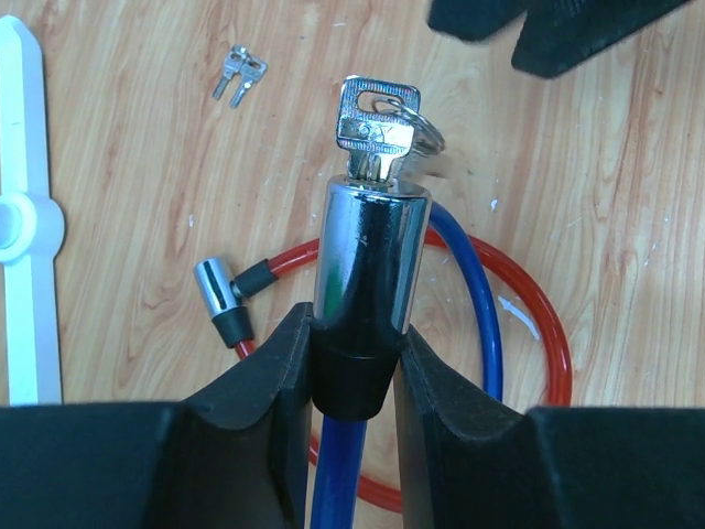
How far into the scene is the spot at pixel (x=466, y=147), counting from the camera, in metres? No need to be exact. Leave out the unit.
0.31
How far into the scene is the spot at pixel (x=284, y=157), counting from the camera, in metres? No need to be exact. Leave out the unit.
0.34
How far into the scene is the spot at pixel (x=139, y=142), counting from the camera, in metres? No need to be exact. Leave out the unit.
0.38
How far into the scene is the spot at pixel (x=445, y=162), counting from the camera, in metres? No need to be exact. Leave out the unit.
0.31
